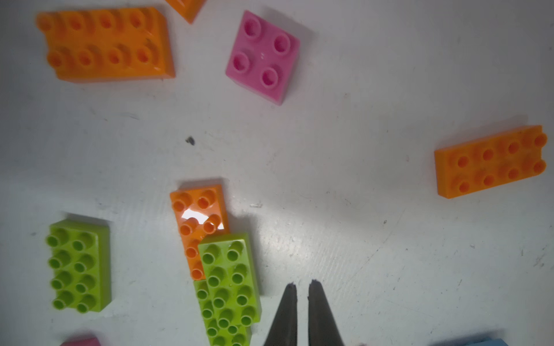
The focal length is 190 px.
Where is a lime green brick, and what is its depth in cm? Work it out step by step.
Pixel: (78, 242)
Edges: (77, 221), (79, 312)
Span in the image = √((79 - 77)² + (312 - 221)²) = 91 px
Actual span ≈ 6.4 cm
Distance = focal length · actual span / span in the image = 190 · 6.4 / 91 = 13.4 cm
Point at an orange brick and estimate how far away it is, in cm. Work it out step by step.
Pixel: (477, 165)
Edges: (485, 137), (498, 185)
Span in the image = √((498 - 485)² + (185 - 137)²) = 50 px
Actual span ≈ 3.3 cm
Distance = focal length · actual span / span in the image = 190 · 3.3 / 50 = 12.5 cm
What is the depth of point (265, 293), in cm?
15.9
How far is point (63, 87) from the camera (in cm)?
12.3
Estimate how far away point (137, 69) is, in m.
0.11
